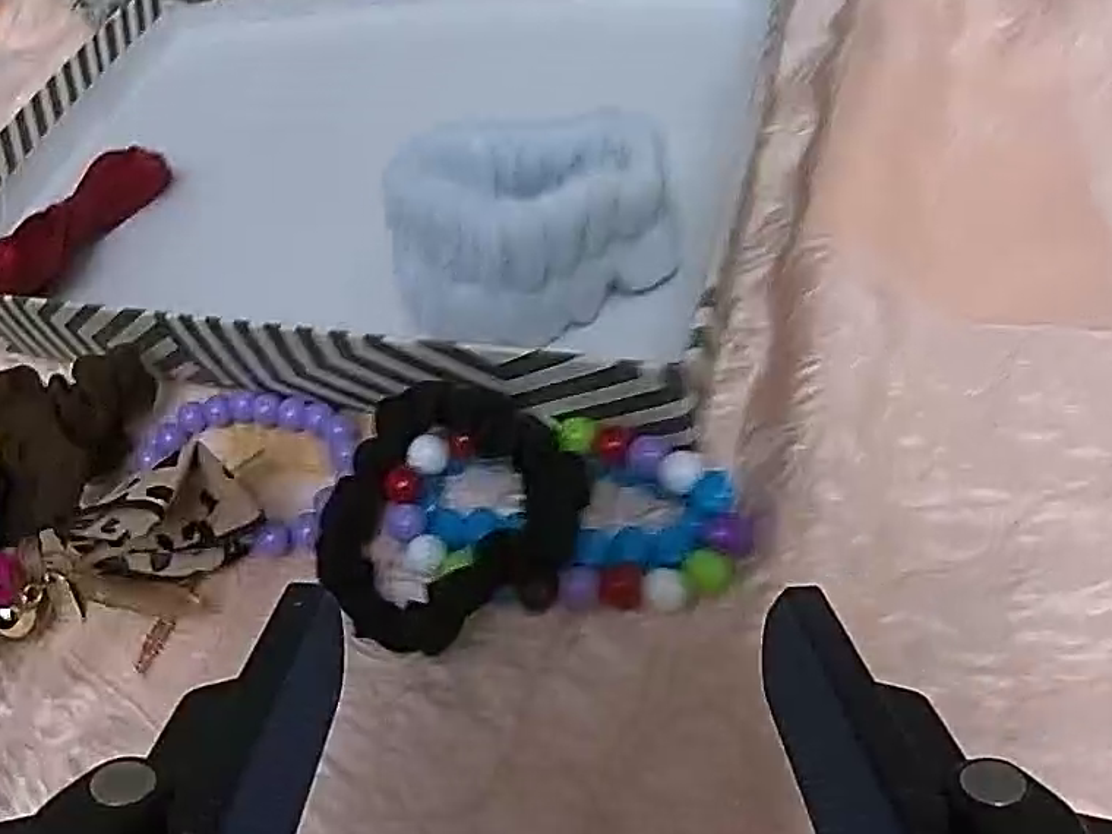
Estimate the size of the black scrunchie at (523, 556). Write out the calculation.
Actual size ~ 6.1 cm
Edges: (386, 646), (518, 407)
Size in the image = sqrt((518 - 386)**2 + (646 - 407)**2) = 273 px
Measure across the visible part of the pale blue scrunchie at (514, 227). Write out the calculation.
Actual size ~ 7.5 cm
Edges: (393, 252), (672, 206)
Size in the image = sqrt((672 - 393)**2 + (252 - 206)**2) = 283 px
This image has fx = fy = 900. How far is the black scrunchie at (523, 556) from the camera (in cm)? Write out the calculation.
Depth = focal length * actual size / size in the image = 900 * 6.1 / 273 = 20.1 cm
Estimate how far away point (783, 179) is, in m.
0.258
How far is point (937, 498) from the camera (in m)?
0.187
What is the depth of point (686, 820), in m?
0.153
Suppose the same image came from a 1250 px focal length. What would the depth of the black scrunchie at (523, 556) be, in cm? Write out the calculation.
Depth = focal length * actual size / size in the image = 1250 * 6.1 / 273 = 27.9 cm
